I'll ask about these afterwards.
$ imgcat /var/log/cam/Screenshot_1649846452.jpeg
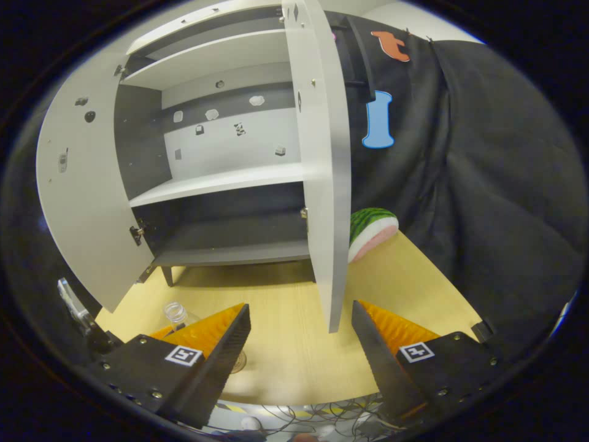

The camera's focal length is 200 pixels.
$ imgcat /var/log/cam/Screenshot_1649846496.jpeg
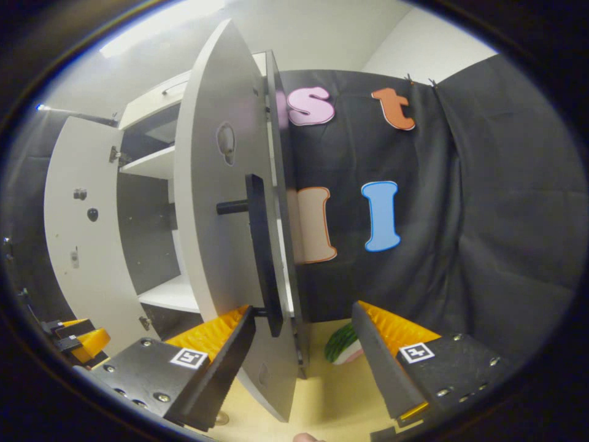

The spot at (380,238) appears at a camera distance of 68.8 cm.
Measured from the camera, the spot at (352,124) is 65.2 cm away.
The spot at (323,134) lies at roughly 67.2 cm from the camera.
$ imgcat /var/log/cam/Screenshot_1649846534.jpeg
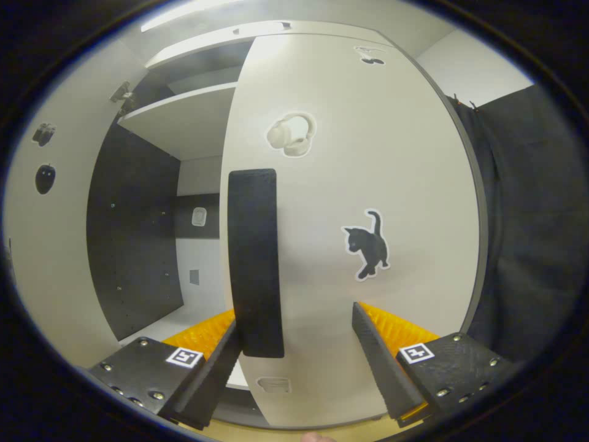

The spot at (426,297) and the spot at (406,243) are 6.6 cm apart.
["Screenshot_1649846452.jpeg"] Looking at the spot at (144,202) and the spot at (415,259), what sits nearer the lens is the spot at (144,202).
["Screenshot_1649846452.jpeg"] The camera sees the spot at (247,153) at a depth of 61.6 cm.
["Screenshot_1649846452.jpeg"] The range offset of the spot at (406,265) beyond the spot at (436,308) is 17.9 cm.
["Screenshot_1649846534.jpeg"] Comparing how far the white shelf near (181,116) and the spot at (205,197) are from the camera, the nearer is the white shelf near (181,116).
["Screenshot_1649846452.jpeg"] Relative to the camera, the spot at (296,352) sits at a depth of 34.5 cm.
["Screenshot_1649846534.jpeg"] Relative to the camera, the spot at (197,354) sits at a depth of 6.3 cm.
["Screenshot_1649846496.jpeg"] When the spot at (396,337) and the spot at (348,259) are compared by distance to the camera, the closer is the spot at (396,337).
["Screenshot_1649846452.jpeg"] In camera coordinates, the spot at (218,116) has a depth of 54.3 cm.
